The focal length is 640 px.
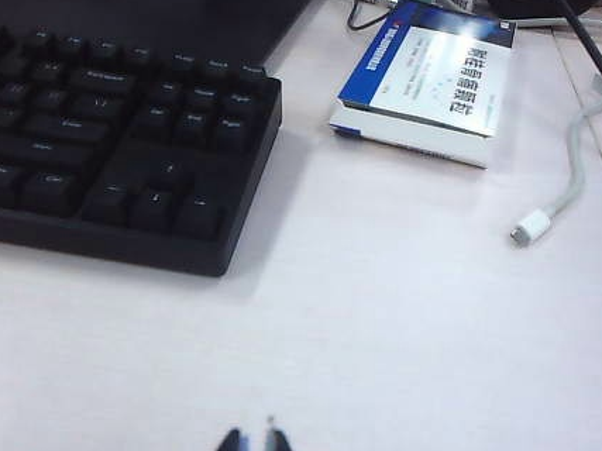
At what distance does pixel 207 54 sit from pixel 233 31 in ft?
0.137

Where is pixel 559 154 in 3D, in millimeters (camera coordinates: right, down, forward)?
(163, -45, 399)

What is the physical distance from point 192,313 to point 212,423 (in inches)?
2.10

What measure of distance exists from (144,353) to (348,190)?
0.146 m

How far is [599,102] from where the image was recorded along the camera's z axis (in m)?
0.451

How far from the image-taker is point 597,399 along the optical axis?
0.845ft

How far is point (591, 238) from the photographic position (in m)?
0.337

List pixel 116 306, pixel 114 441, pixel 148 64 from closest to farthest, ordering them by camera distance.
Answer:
pixel 114 441 < pixel 116 306 < pixel 148 64

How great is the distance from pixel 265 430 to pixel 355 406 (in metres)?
0.036

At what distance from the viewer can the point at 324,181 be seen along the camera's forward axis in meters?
0.357

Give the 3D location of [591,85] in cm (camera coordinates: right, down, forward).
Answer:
(22.1, -10.7, 47.8)

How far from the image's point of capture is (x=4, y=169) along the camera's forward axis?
29.1cm

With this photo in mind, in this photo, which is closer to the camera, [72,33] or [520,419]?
[520,419]

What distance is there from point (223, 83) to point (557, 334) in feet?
0.692

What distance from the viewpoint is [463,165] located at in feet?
1.246

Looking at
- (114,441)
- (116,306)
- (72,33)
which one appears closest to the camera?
(114,441)

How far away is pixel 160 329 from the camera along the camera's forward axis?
26.8 centimetres

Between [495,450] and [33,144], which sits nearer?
[495,450]

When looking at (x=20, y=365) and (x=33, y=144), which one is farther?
(x=33, y=144)

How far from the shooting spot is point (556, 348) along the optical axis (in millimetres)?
277

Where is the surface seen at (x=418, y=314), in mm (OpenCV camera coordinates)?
(52, 40, 285)

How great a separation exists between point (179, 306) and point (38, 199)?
7.8 centimetres

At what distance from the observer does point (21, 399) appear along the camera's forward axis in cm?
23.9
